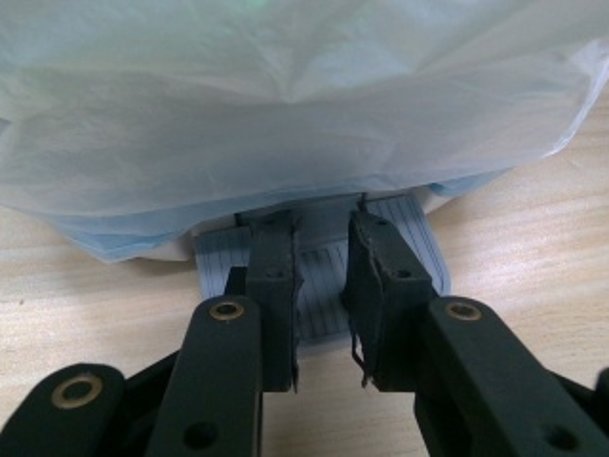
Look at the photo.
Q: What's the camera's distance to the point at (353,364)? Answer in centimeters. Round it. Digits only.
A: 11
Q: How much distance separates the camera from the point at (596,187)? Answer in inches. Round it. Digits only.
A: 6
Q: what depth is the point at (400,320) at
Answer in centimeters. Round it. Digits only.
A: 8
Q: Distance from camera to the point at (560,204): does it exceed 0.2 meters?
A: no
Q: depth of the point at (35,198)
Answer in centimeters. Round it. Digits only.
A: 8
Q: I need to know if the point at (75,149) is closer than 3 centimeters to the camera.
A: no
